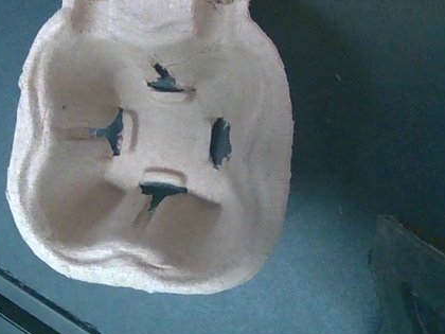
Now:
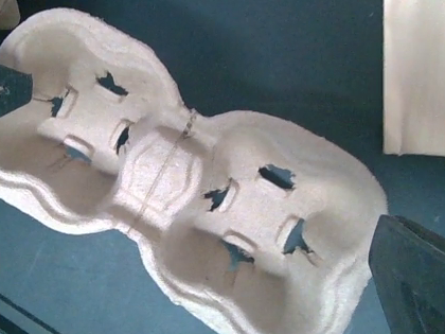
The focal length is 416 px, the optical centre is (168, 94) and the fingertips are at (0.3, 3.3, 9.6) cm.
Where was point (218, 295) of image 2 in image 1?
[50, 127]
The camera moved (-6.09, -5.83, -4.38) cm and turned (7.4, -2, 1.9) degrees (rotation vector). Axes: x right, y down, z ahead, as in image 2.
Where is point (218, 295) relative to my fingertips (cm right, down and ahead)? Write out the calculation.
In image 1: (50, 127)
Lens distortion: small
Without the rotation = (50, 127) rotated by (-7.4, 2, -1.9) degrees = (65, 185)
Parallax in x = 65 - 218 = -153 px
Pixels from centre = 65 - 168 = -103 px
Depth = (focal length * move right - pixels from centre * move ahead) / parallax = (416 * (-6.09) - (-103) * (-4.38)) / (-153) = (-2533.44 - 451.14) / (-153) = -2984.58 / (-153) = 19.5 cm
Right of the camera = (x - centre x) * depth / focal length = (218 - 168) * 19.5 / 416 = 2.3 cm
Down from the camera = (y - centre y) * depth / focal length = (295 - 94) * 19.5 / 416 = 9.4 cm
Offset = (right, down, depth) - fingertips = (2.3, 9.4, 19.5) - (0.3, 3.3, 9.6) = (2.0, 6.1, 9.9) cm
Between the fingers? no
